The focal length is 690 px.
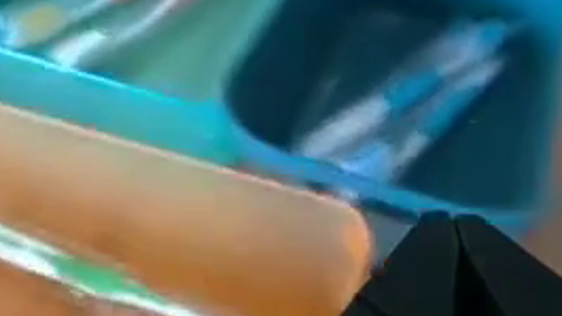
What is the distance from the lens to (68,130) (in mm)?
288

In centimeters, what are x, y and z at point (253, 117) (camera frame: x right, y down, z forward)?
(-1.1, -1.8, 31.6)

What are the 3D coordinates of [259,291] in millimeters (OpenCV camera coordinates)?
(-8, 59, 312)

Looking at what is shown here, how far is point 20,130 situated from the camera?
301 mm

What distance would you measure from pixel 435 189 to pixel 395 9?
13.3cm

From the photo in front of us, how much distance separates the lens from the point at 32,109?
1.090ft

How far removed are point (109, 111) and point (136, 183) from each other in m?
0.037

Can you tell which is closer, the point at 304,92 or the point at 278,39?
the point at 278,39

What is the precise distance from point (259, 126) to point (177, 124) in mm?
41

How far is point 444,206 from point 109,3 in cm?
25.6

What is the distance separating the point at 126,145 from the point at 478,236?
0.690 ft

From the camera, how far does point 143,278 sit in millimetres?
309

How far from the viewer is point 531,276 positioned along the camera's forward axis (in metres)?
0.078

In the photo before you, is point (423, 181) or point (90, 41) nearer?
point (423, 181)

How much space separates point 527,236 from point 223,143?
0.159 meters

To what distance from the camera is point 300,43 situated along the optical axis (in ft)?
1.186

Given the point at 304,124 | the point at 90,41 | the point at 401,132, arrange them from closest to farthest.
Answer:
the point at 401,132 → the point at 304,124 → the point at 90,41

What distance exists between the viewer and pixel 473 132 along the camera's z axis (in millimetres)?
365

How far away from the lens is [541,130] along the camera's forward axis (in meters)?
0.322

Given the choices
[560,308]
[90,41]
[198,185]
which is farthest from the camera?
[90,41]

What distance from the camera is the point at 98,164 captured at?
299 mm

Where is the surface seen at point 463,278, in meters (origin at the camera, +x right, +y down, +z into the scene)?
(0.023, 0.015, 0.084)
